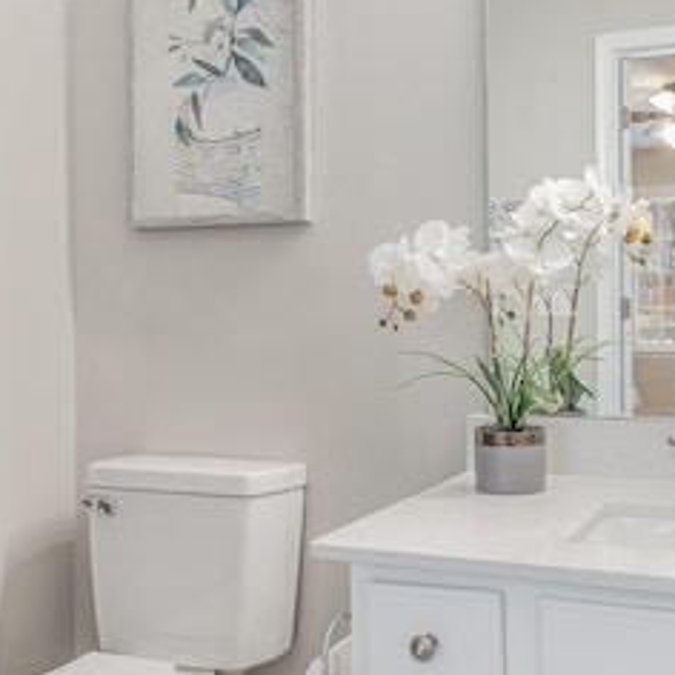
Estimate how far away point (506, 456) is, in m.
1.59
